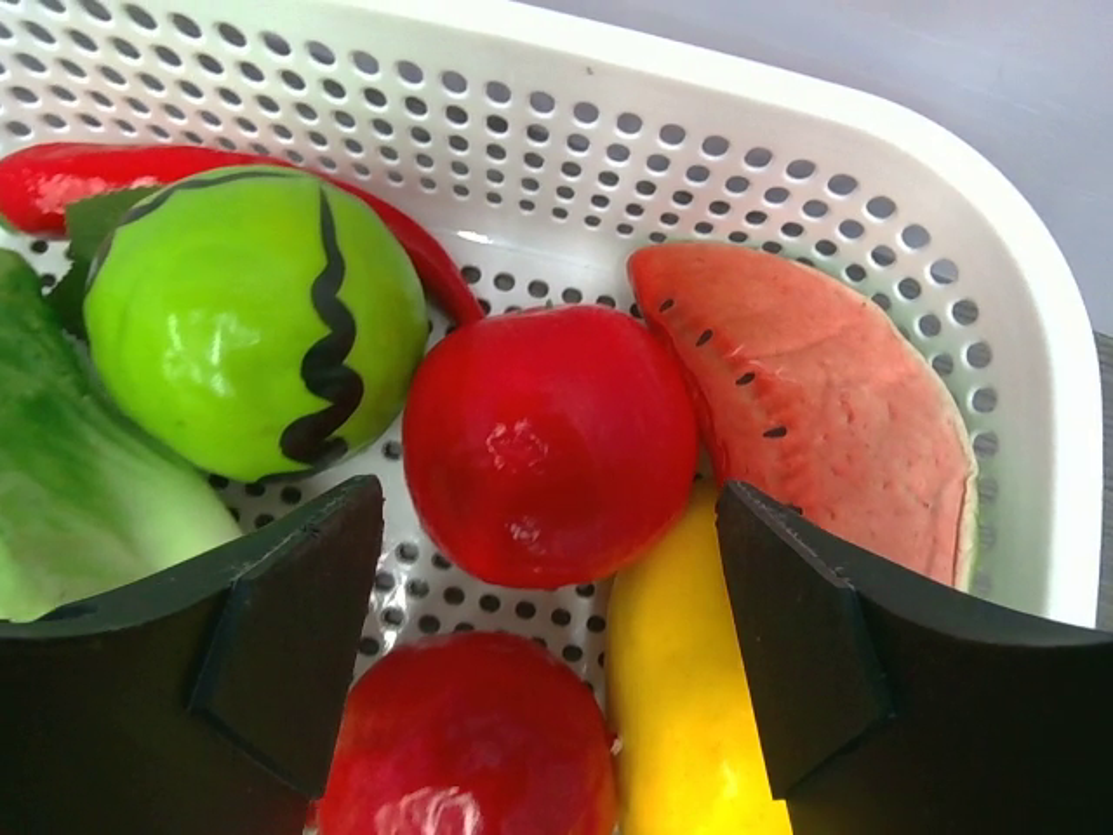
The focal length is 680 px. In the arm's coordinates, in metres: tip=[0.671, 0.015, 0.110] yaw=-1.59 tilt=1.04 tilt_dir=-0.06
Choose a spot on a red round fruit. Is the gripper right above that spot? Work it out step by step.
Red round fruit: pixel (550, 435)
Spot straight below the gripper: (543, 501)
Gap right in the picture: about 0.002 m
Gap up in the picture: about 0.015 m
Picture right, in the arm's axes = (cos(yaw), sin(yaw)) = (cos(-1.59), sin(-1.59)) = (-0.019, -1.000)
Picture up, in the arm's axes = (-sin(yaw), cos(yaw)) = (1.000, -0.019)
Move = gap right * picture right + gap up * picture up = 0.002 * (-0.019, -1.000) + 0.015 * (1.000, -0.019) = (0.015, -0.002) m
New position = tip + move = (0.671, 0.015) + (0.015, -0.002) = (0.686, 0.013) m
Length of the move = sqrt(0.015^2 + (-0.002)^2) = 0.015 m
Lined up (within 0.02 m)? 0.015 < 0.02, so yes
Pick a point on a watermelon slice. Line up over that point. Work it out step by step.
Watermelon slice: pixel (825, 413)
Spot straight below the gripper: (543, 501)
Gap right in the picture: about 0.075 m
Gap up in the picture: about 0.024 m
Picture right, in the arm's axes = (cos(yaw), sin(yaw)) = (cos(-1.59), sin(-1.59)) = (-0.019, -1.000)
Picture up, in the arm's axes = (-sin(yaw), cos(yaw)) = (1.000, -0.019)
Move = gap right * picture right + gap up * picture up = 0.075 * (-0.019, -1.000) + 0.024 * (1.000, -0.019) = (0.023, -0.075) m
New position = tip + move = (0.671, 0.015) + (0.023, -0.075) = (0.694, -0.060) m
Length of the move = sqrt(0.023^2 + (-0.075)^2) = 0.078 m
Already lined up (within 0.02 m)? 0.078 >= 0.02, so no
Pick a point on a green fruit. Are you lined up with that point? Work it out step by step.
Green fruit: pixel (256, 326)
Spot straight below the gripper: (543, 501)
Gap right in the picture: about -0.064 m
Gap up in the picture: about 0.036 m
Picture right, in the arm's axes = (cos(yaw), sin(yaw)) = (cos(-1.59), sin(-1.59)) = (-0.019, -1.000)
Picture up, in the arm's axes = (-sin(yaw), cos(yaw)) = (1.000, -0.019)
Move = gap right * picture right + gap up * picture up = -0.064 * (-0.019, -1.000) + 0.036 * (1.000, -0.019) = (0.037, 0.063) m
New position = tip + move = (0.671, 0.015) + (0.037, 0.063) = (0.708, 0.078) m
Length of the move = sqrt(0.037^2 + 0.063^2) = 0.073 m
Lined up (within 0.02 m)? 0.073 >= 0.02, so no
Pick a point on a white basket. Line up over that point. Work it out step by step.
White basket: pixel (550, 140)
Spot straight below the gripper: (543, 501)
Gap right in the picture: about 0.001 m
Gap up in the picture: about 0.101 m
Picture right, in the arm's axes = (cos(yaw), sin(yaw)) = (cos(-1.59), sin(-1.59)) = (-0.019, -1.000)
Picture up, in the arm's axes = (-sin(yaw), cos(yaw)) = (1.000, -0.019)
Move = gap right * picture right + gap up * picture up = 0.001 * (-0.019, -1.000) + 0.101 * (1.000, -0.019) = (0.101, -0.003) m
New position = tip + move = (0.671, 0.015) + (0.101, -0.003) = (0.772, 0.012) m
Length of the move = sqrt(0.101^2 + (-0.003)^2) = 0.101 m
Already lined up (within 0.02 m)? 0.101 >= 0.02, so no
